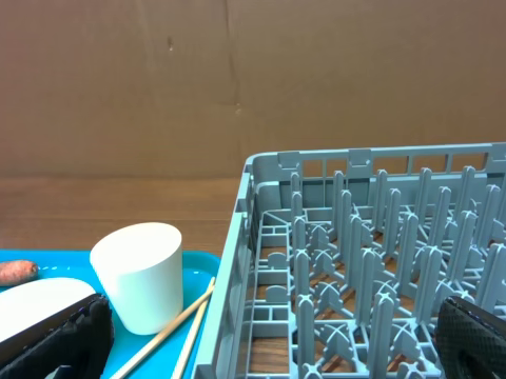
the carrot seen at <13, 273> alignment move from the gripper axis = 29.2 cm left, 17.3 cm down
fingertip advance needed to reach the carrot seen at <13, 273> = 23.1 cm
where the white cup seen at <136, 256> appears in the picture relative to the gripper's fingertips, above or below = above
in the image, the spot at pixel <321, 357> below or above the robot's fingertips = below
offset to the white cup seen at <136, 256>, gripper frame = 11.8 cm left, 10.3 cm down, 16.8 cm forward
